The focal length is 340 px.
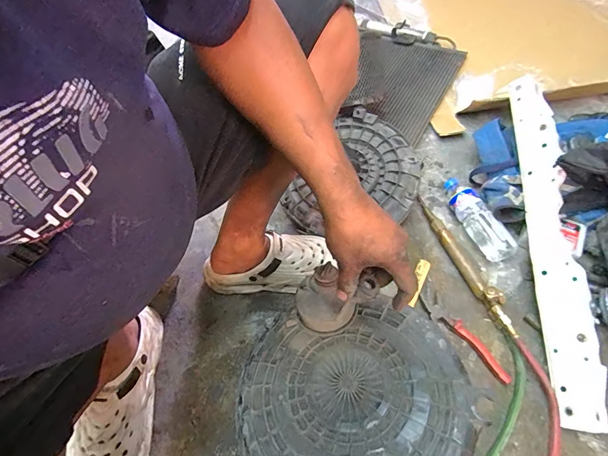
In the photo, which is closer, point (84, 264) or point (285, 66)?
point (84, 264)

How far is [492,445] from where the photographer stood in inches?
21.52

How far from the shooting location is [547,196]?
71.6 centimetres

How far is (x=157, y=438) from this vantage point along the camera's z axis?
590mm

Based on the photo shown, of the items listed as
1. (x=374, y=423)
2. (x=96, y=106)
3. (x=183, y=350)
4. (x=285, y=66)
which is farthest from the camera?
(x=183, y=350)

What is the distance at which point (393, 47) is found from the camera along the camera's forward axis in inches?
44.08

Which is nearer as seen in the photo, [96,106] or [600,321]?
[96,106]

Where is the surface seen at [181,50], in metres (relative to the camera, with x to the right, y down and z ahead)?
(-0.155, -0.225, 0.438)

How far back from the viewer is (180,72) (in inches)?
17.01

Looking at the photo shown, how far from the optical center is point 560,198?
0.707m

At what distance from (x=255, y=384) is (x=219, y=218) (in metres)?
0.474

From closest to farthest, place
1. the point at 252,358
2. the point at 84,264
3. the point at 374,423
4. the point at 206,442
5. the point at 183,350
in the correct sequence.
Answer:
the point at 84,264
the point at 374,423
the point at 252,358
the point at 206,442
the point at 183,350

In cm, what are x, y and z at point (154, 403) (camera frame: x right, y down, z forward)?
(-26.8, 31.5, 61.6)

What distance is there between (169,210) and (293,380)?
0.281 metres

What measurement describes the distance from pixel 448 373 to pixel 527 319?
0.327 metres

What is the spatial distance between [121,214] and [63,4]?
0.158 meters

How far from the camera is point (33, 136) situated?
0.600 feet

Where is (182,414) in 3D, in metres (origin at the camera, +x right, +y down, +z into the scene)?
(-0.214, 0.329, 0.606)

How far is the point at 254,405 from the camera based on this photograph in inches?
17.70

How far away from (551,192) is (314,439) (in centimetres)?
67.4

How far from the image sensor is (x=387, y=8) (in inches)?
52.64

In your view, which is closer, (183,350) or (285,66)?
(285,66)

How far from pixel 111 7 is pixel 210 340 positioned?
23.51 inches
